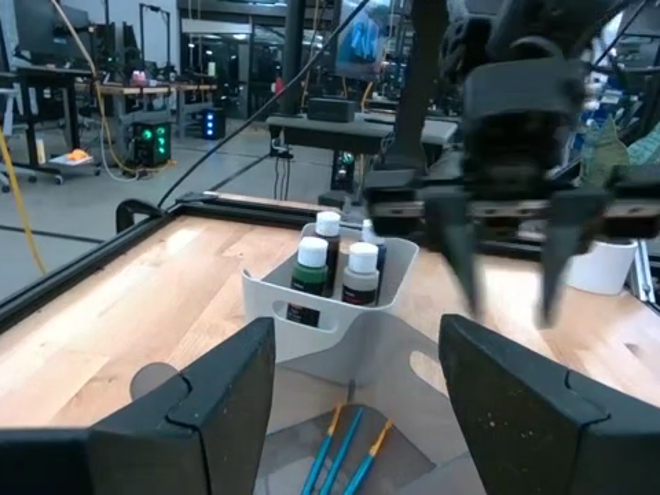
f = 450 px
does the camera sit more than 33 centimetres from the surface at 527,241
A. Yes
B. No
A.
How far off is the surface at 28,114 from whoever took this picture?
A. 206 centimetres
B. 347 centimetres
B.
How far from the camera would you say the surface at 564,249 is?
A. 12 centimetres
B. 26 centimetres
B.
